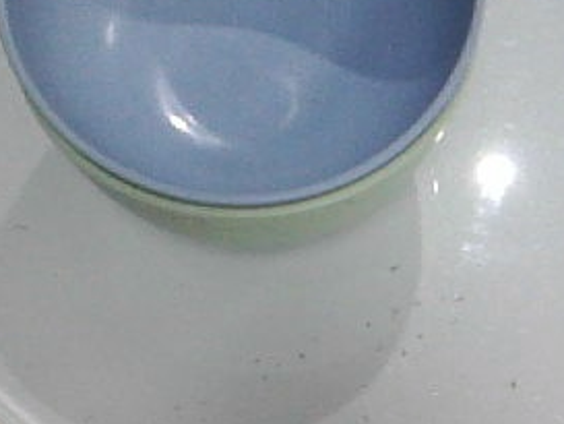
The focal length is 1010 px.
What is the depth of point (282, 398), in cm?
31.4
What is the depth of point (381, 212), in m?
0.34
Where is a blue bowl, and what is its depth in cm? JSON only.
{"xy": [232, 40], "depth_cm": 34.1}
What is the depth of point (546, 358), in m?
0.32
